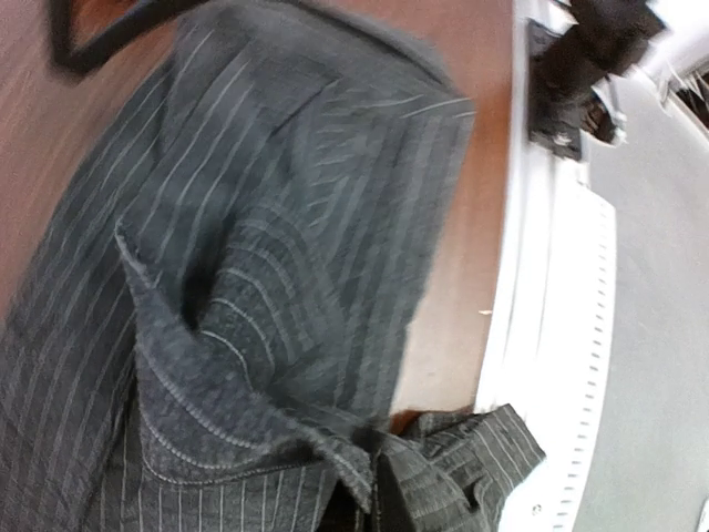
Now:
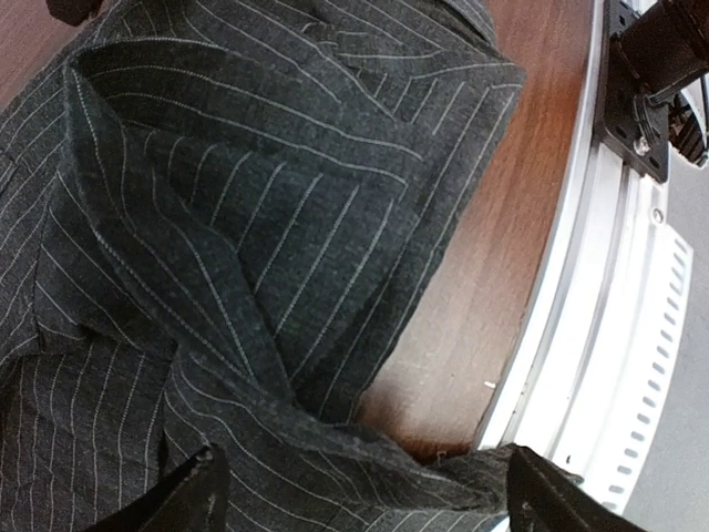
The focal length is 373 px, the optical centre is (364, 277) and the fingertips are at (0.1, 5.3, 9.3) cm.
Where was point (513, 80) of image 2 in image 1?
[466, 109]
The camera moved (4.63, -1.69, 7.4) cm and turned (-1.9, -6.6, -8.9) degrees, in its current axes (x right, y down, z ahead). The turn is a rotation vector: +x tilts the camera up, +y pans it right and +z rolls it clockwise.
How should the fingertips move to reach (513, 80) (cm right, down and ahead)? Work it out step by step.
Match in image 1: (466, 109)
Lens distortion: too large to triangulate
Depth by eye ≈ 15.6 cm
Right of the camera ≈ 7.3 cm
Down from the camera ≈ -9.7 cm
From the fingertips = (right, down, depth) - fingertips = (7.3, -9.7, 15.6) - (0.1, 5.3, 9.3) = (7.2, -15.0, 6.3) cm
Is that point where the fingertips would close? no
